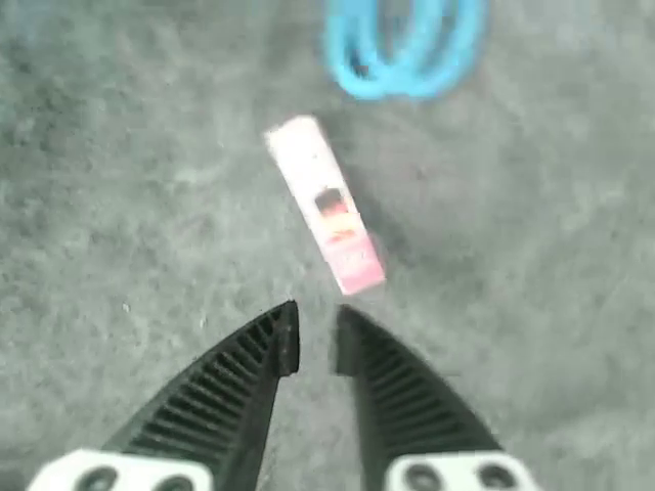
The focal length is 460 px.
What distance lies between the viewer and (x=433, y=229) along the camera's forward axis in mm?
170

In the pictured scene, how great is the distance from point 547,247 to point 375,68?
0.091 meters

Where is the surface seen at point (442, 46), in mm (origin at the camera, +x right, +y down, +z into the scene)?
(34, -65, 150)

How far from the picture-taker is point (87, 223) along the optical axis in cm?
16.7

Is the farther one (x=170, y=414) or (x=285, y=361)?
(x=285, y=361)

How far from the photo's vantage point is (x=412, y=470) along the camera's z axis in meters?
0.076

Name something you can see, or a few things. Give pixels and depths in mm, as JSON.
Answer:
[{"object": "small eraser", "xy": [325, 219], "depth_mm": 157}]

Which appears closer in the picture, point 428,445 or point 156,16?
point 428,445

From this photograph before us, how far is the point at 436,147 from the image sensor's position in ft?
0.527

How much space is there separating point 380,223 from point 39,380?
15.1 cm

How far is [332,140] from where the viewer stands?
159 millimetres

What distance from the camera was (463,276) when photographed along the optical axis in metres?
0.176

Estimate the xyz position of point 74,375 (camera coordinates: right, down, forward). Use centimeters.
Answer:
(-10.6, 5.3, 18.7)

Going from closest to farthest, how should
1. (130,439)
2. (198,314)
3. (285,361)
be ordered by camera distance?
1. (130,439)
2. (285,361)
3. (198,314)

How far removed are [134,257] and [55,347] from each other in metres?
0.052

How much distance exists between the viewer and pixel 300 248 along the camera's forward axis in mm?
171

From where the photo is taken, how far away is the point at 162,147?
0.159 m

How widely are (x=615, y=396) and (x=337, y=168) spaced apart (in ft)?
0.502
